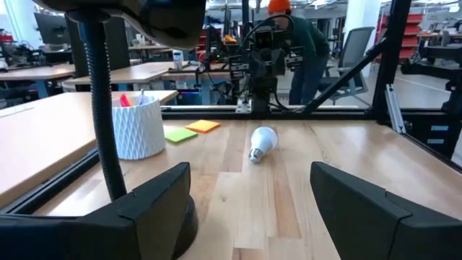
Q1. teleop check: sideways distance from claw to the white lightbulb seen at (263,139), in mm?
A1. Right: 56 mm

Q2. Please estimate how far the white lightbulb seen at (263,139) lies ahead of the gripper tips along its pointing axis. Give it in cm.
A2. Around 37.1 cm

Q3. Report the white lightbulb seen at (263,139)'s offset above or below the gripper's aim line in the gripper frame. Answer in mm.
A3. Down: 132 mm

